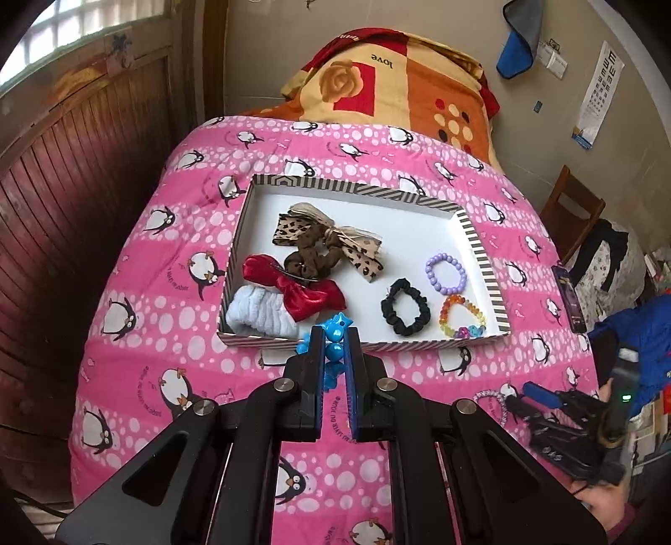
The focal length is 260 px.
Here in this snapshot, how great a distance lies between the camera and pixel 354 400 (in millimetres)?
73

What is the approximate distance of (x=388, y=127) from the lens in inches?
17.75

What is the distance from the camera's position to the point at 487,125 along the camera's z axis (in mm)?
534

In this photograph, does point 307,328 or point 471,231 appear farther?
point 471,231

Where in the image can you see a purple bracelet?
(446, 275)

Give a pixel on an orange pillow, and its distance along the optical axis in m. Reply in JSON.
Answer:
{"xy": [403, 84], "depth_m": 0.470}

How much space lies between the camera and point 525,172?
78.0 cm

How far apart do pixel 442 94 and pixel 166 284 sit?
2.284 feet

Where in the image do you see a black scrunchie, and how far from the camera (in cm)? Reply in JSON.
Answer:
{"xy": [405, 307], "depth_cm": 29.3}

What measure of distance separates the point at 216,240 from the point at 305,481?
28.0 cm

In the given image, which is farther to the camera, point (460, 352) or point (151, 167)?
point (151, 167)

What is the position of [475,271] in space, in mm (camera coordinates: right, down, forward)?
(210, -6, 338)

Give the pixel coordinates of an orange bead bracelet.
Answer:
[461, 321]

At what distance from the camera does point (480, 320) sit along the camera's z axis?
299mm

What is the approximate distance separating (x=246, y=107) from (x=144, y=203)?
17.25 inches

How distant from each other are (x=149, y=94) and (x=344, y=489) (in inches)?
27.61

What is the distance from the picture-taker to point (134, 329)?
0.211 m

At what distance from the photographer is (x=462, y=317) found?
301 millimetres

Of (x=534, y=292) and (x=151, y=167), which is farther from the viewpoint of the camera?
(x=151, y=167)

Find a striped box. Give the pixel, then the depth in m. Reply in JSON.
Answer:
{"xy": [479, 249], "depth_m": 0.336}

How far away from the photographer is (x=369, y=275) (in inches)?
11.76

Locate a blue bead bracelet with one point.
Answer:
(336, 331)

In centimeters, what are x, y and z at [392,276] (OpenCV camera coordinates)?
(7.5, 0.1, 31.5)
